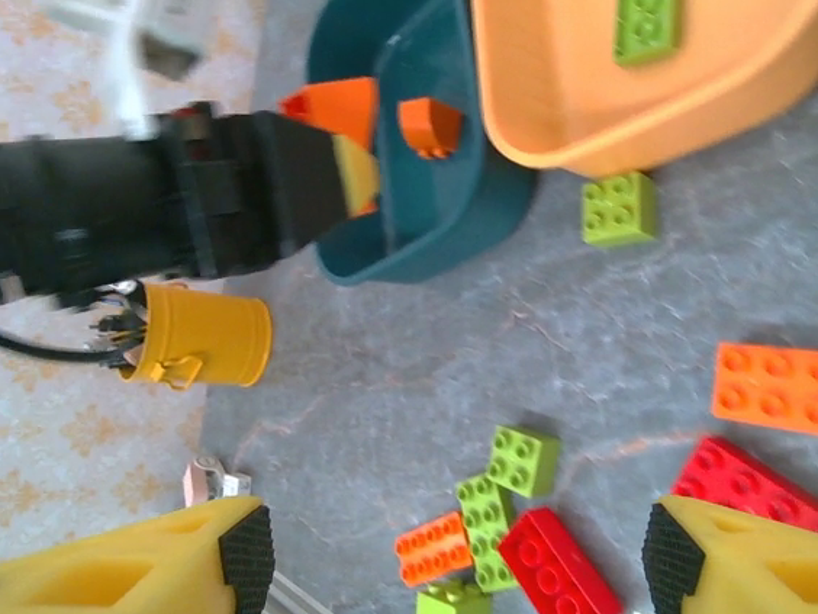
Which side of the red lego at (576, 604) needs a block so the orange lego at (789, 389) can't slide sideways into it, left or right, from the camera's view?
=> right
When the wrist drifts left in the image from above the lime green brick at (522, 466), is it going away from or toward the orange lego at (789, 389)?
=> away from
